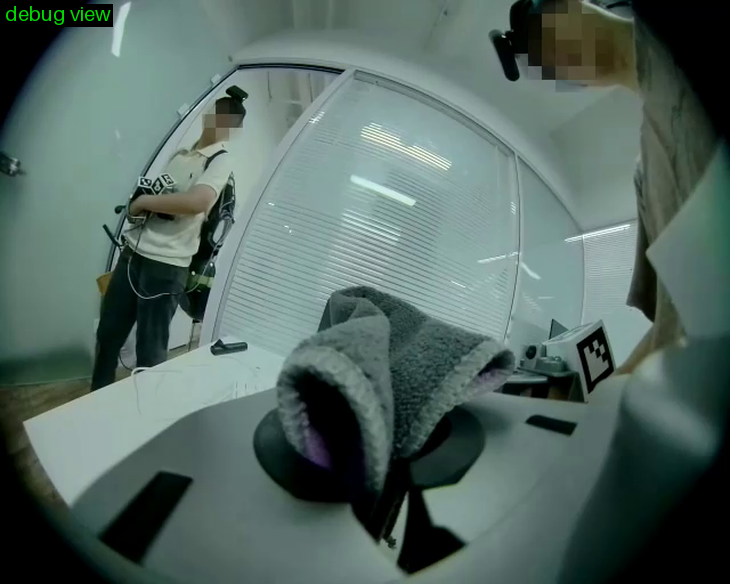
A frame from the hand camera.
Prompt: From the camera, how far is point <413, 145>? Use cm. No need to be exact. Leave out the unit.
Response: 70

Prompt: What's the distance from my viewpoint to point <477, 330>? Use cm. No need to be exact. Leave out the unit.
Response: 71

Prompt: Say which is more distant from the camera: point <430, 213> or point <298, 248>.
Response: point <430, 213>

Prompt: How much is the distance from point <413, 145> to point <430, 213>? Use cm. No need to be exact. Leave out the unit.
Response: 39

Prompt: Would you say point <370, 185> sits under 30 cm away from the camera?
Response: no

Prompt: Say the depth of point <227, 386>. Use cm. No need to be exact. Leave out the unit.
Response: 28

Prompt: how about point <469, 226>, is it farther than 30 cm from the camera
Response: yes

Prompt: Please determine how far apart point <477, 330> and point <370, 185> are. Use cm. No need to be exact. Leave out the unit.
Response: 80

